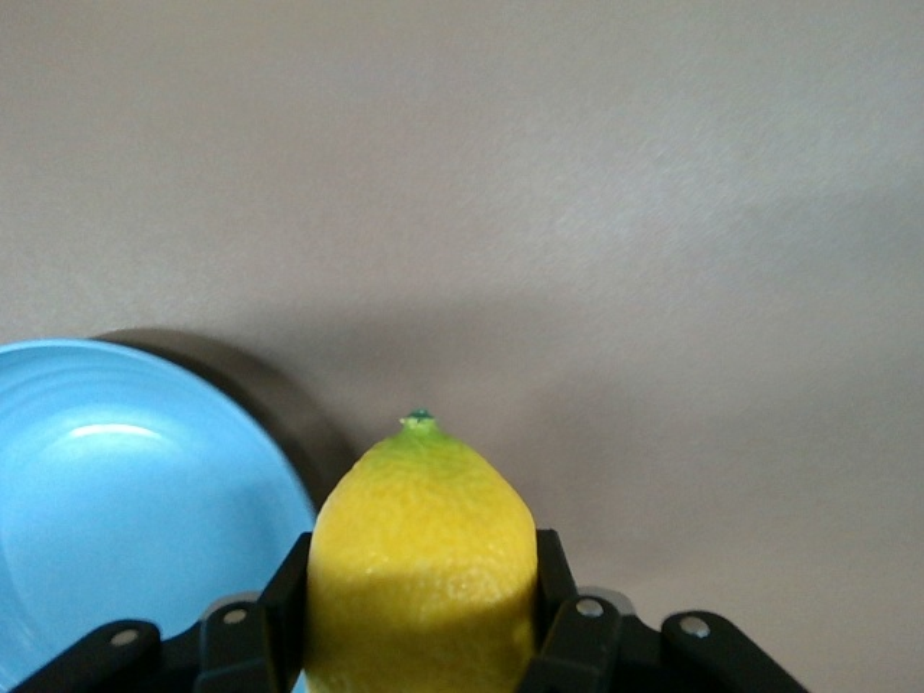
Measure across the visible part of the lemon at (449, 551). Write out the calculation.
True size: about 5.2 cm
Endpoints: (311, 551), (536, 551)
Size in pixels = 536 - 311 = 225 px
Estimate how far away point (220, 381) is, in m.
0.230
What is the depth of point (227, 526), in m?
0.228
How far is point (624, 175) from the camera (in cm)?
21.1
